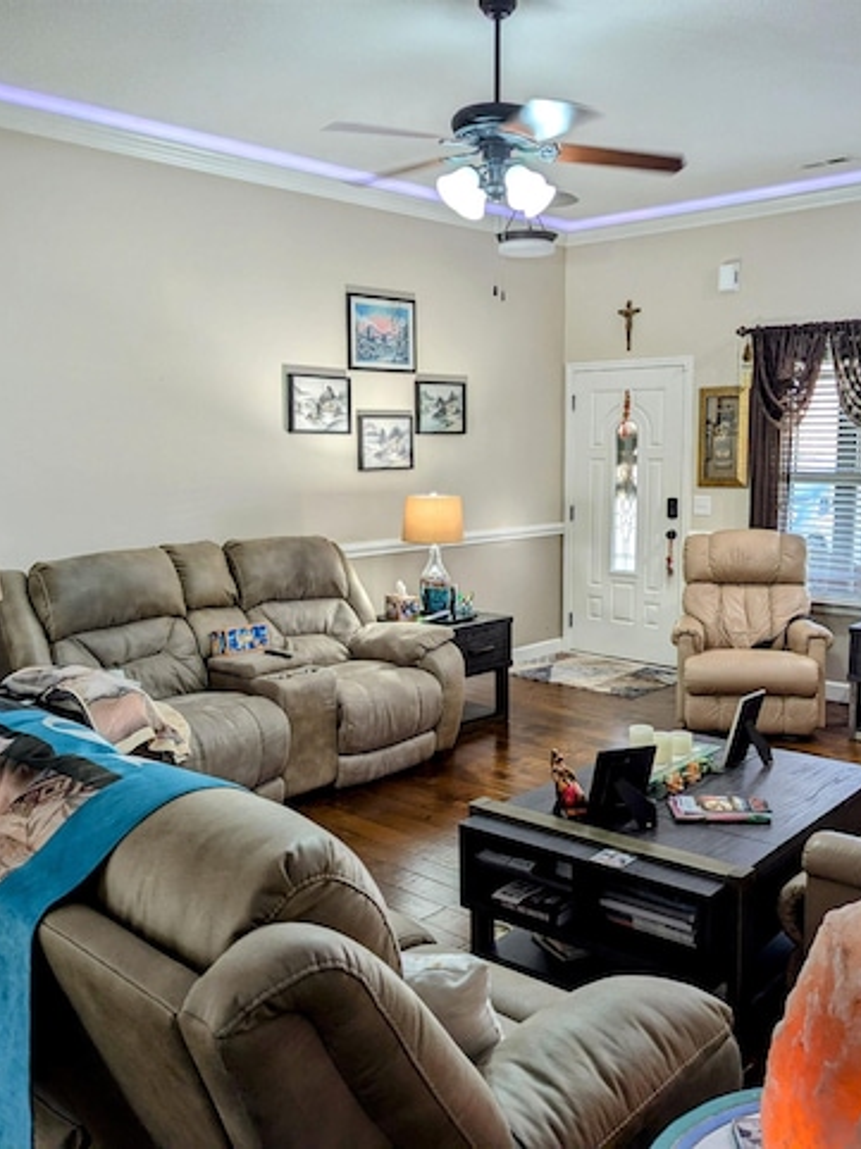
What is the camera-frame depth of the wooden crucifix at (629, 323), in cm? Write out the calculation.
Edge pixels: (637, 305), (625, 351)
Real span across the line of sight ≈ 31.5 cm
Apparent span = √((637 − 625)² + (351 − 305)²) = 48 px
Focal length ≈ 1030 px
Depth = focal length × real span ÷ apparent span = 1030 × 31.5 ÷ 48 = 675.9 cm
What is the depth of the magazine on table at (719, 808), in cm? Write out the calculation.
Edge pixels: (668, 808), (770, 809)
Real span across the line of sight ≈ 29.8 cm
Apparent span = √((770 − 668)² + (809 − 808)²) = 102 px
Depth = focal length × real span ÷ apparent span = 1030 × 29.8 ÷ 102 = 300.9 cm
